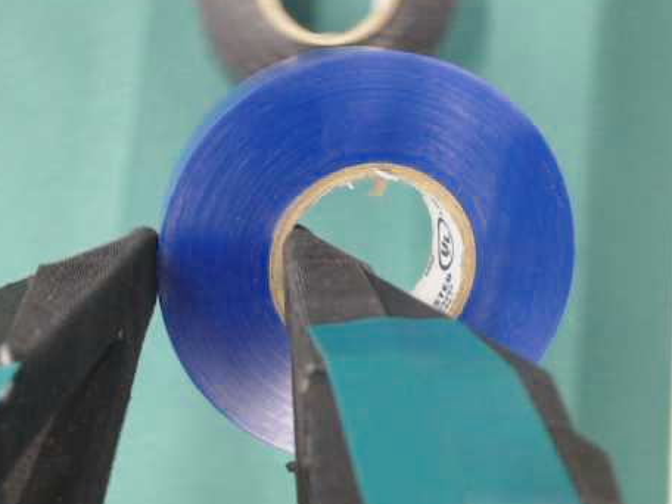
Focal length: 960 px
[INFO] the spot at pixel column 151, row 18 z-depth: 10.4 in
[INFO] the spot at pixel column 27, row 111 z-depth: 10.2 in
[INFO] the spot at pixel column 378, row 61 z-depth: 6.0 in
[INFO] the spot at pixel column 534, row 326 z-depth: 4.2 in
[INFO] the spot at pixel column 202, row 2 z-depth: 9.7 in
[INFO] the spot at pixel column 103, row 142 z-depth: 10.2 in
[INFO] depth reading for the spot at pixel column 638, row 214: 10.6 in
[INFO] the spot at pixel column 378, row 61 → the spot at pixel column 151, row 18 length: 5.1 in
